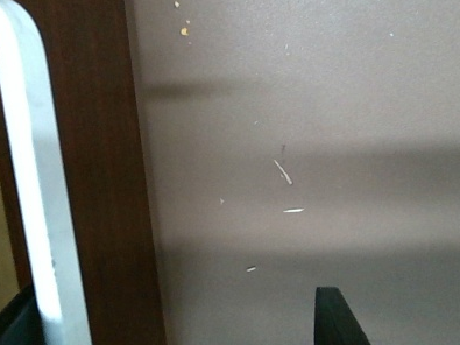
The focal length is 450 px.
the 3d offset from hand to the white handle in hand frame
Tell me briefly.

4.5 cm to the left, 9.3 cm up and 3.6 cm back in the gripper frame.

